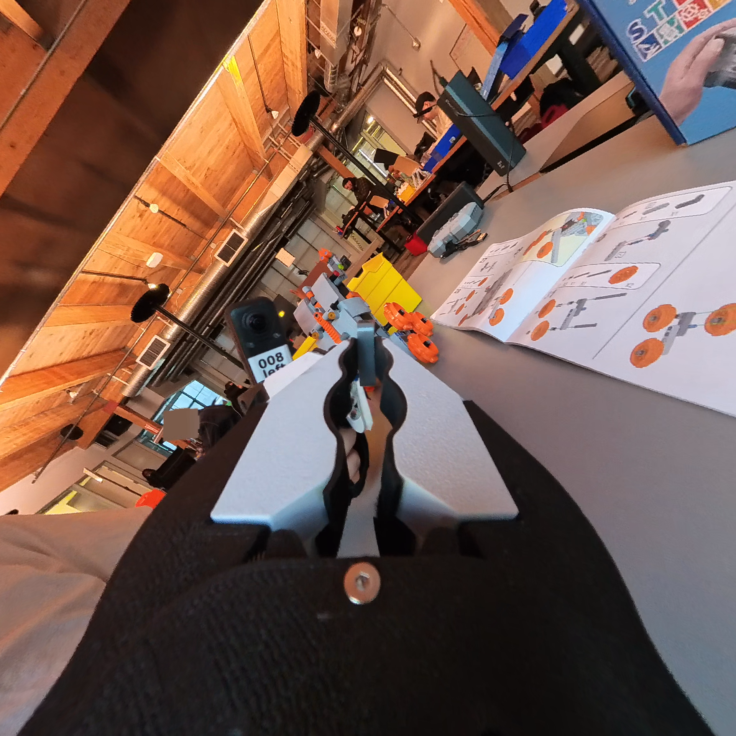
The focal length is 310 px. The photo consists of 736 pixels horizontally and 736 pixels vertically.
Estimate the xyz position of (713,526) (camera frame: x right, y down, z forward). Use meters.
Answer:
(0.109, 0.050, 0.097)

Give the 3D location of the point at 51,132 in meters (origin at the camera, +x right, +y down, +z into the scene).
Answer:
(-2.262, -1.681, 2.207)

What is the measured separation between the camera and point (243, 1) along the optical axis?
2238 mm

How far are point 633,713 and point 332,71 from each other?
21.949 feet

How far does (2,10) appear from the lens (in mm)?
1788

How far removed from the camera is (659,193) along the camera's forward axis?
0.210m

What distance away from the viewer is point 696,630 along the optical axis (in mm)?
88

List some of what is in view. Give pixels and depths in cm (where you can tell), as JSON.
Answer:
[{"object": "light beam", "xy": [358, 410]}, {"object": "yellow bin", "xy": [382, 282], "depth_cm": 49.1}]

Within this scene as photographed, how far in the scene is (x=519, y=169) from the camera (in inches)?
20.92

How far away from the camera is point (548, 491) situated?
6.9 centimetres

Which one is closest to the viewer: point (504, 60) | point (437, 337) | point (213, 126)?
point (437, 337)

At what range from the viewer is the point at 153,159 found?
2.391 metres

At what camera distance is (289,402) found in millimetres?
95

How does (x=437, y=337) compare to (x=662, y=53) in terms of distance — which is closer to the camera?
(x=662, y=53)

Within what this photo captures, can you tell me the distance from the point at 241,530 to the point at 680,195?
28.1cm

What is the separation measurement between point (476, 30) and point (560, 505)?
3.913m

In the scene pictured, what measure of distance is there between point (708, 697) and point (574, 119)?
2.064ft

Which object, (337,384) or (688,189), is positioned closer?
(337,384)
